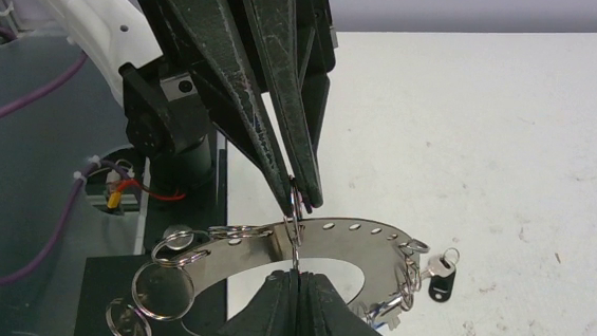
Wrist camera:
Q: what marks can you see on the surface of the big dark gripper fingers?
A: they have light scratches and scuffs along them.
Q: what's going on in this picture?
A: a robot's dark gripper is holding a metal ring or wire above a curved metal plate with several rings on it, with a small key and black tag nearby on a white table.
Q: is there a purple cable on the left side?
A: yes, a purple cable runs along the left side.
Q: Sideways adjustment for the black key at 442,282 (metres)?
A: Right by 0.137 metres
